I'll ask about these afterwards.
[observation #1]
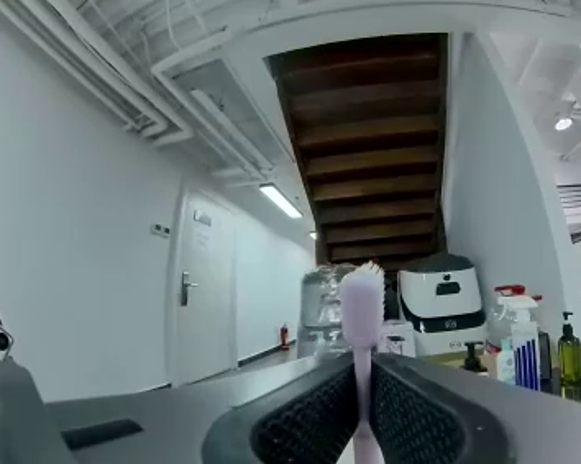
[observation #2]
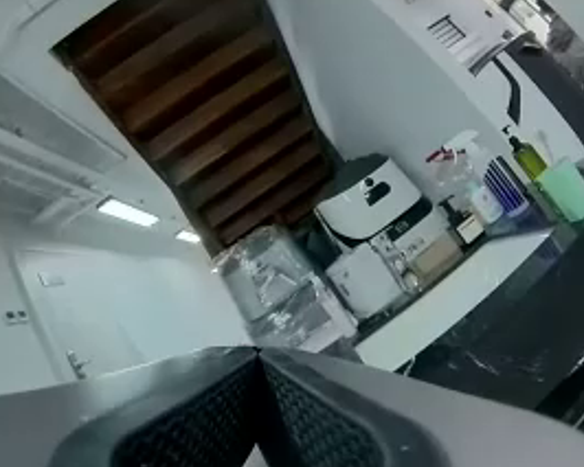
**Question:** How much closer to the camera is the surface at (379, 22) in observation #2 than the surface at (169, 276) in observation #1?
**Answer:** 1.16 m.

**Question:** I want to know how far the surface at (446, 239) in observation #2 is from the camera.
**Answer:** About 0.92 m.

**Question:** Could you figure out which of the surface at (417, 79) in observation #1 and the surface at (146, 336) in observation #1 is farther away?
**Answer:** The surface at (146, 336) in observation #1.

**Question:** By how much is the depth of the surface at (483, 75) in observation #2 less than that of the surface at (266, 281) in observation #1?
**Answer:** 2.68 m.

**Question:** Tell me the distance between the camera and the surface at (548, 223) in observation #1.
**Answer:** About 0.64 m.

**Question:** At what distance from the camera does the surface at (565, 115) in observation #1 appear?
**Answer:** About 3.61 m.

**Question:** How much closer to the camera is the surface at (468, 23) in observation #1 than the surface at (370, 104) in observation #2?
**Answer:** 0.94 m.

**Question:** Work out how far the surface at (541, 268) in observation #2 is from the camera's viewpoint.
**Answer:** About 0.45 m.

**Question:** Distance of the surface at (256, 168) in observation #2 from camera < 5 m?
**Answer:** Yes.

